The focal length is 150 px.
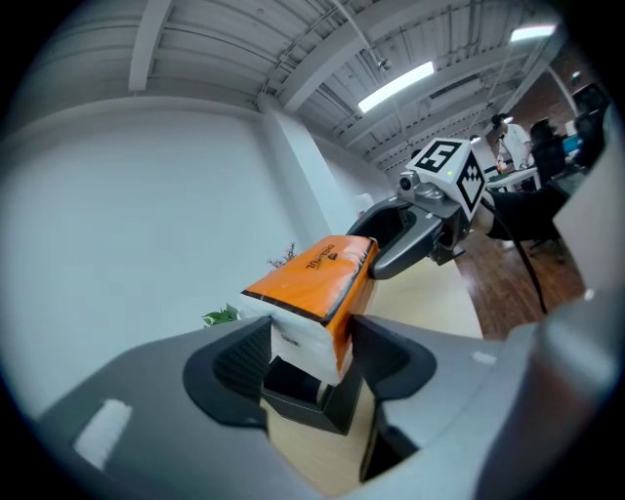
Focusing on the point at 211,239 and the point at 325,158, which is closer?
the point at 211,239

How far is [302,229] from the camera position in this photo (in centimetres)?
147.7

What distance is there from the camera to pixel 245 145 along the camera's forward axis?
1.234 meters

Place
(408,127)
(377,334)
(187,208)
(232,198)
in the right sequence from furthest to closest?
(408,127), (232,198), (187,208), (377,334)

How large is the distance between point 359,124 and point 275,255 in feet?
11.979

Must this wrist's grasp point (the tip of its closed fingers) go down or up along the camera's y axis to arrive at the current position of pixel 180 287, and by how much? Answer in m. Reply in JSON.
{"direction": "down", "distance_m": 0.184}

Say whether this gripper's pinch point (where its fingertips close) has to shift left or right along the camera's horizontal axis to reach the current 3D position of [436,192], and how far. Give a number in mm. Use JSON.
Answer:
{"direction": "right", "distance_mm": 134}

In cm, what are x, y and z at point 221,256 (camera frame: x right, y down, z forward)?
(-61.3, 6.4, 89.0)

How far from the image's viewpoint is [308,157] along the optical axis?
1461 millimetres

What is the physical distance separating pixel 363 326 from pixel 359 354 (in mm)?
21

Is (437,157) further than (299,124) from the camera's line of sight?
No

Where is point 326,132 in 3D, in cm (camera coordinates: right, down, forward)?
(30.8, -255.1, 277.3)

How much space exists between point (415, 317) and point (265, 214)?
1.227 metres

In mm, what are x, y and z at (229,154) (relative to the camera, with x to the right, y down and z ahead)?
(-742, -828, 1089)

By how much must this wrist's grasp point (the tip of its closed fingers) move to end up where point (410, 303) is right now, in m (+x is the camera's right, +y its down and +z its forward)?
(0.261, 0.102, 0.236)

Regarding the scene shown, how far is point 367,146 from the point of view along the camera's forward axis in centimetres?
419.9

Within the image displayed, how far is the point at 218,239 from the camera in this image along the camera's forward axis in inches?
35.47

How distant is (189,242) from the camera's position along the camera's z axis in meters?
0.764

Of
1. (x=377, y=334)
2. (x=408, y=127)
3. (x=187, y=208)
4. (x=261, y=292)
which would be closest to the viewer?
(x=377, y=334)

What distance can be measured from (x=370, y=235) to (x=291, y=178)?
1423 mm

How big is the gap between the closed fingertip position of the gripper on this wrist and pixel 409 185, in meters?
0.191

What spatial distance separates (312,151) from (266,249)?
4.194 feet

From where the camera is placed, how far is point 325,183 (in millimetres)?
1517

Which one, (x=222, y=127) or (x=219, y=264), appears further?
(x=222, y=127)

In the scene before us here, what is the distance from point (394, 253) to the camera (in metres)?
0.130

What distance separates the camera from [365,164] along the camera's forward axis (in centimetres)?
419.7

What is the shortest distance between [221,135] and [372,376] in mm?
1748
